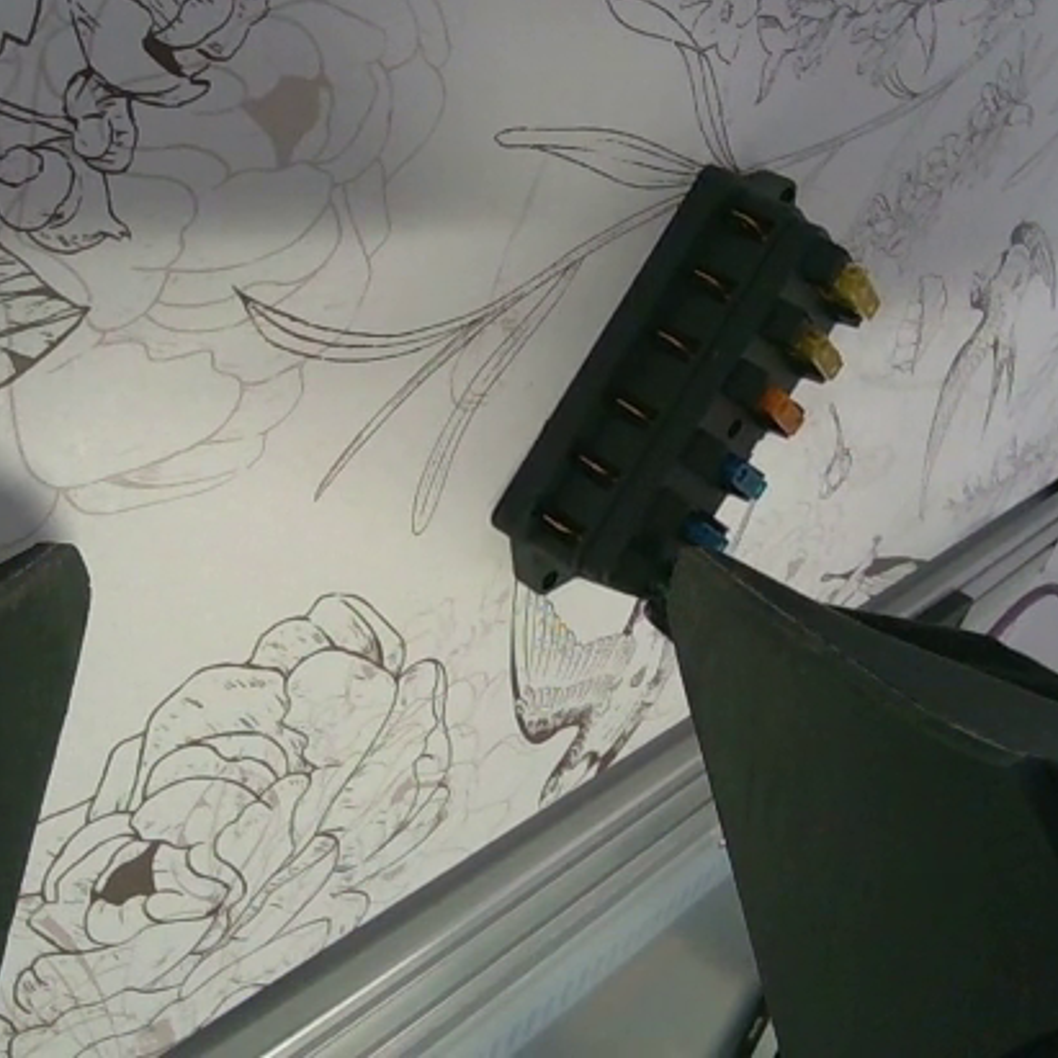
### Guess the length of the fuse box. Give it in inches. No need to be exact. Digits only.
4

### How far away does the fuse box sit from the point where this was shot, in inches? No need to be exact. Digits only.
9

